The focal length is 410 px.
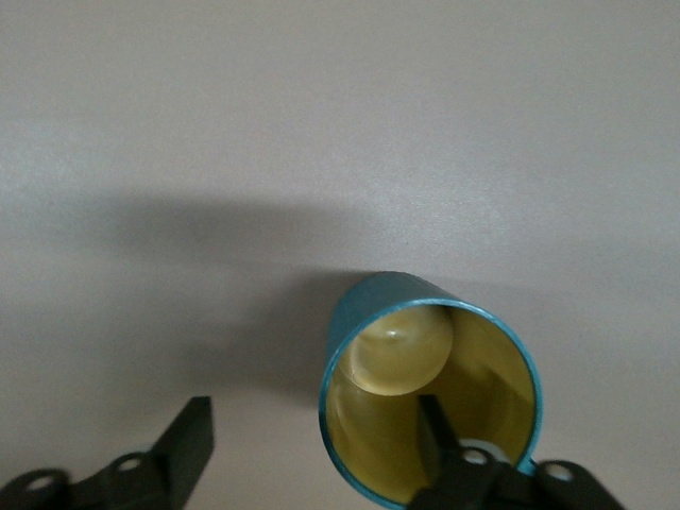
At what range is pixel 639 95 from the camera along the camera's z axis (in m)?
0.230

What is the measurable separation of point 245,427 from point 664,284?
261 millimetres

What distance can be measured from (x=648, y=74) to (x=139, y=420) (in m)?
0.351

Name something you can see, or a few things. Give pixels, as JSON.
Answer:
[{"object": "cup", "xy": [367, 303]}]

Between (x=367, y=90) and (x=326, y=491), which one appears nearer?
(x=367, y=90)

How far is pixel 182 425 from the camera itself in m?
0.130

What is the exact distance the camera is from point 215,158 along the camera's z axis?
0.225m

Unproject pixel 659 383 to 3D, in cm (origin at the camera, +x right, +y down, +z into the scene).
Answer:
(19.2, 7.7, 24.7)

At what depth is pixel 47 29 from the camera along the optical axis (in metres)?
0.216

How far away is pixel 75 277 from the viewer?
0.750ft

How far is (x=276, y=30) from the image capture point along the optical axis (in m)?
0.221

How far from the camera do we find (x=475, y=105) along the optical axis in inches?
8.96

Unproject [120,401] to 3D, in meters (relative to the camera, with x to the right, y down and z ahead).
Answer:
(-0.128, 0.084, 0.236)

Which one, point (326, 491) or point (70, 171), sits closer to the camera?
point (70, 171)

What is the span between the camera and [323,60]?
0.730ft

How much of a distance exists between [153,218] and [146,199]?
11 millimetres
